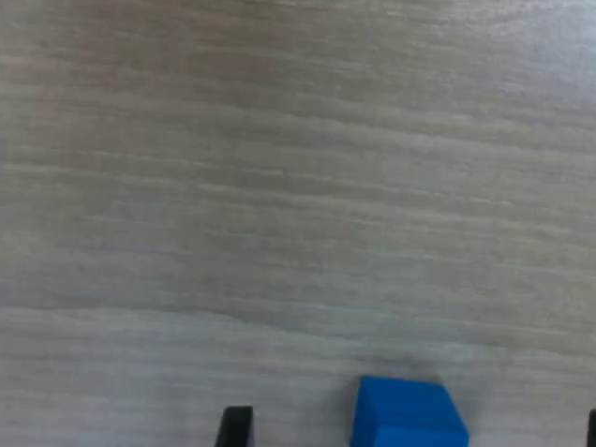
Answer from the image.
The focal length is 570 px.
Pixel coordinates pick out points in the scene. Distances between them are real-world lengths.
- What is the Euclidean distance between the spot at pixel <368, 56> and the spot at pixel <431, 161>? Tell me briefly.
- 0.03 meters or so.
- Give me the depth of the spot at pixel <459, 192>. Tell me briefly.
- Somewhere near 0.16 meters.
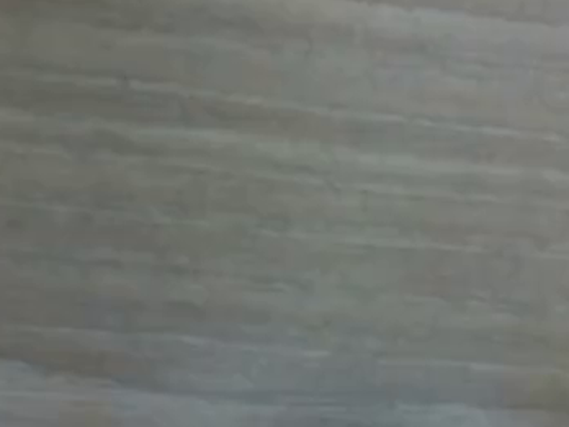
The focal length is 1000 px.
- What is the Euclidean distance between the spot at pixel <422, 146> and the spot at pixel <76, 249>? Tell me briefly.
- 0.05 meters or so.
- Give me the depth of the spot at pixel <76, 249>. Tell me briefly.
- Somewhere near 0.14 meters.
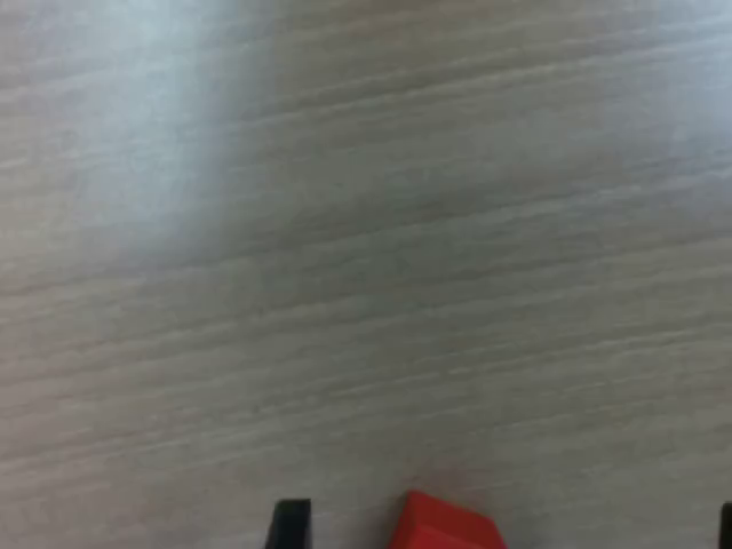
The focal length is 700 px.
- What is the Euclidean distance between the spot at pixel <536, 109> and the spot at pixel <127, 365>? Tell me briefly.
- 0.13 meters or so.
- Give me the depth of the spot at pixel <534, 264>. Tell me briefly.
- Somewhere near 0.20 meters.
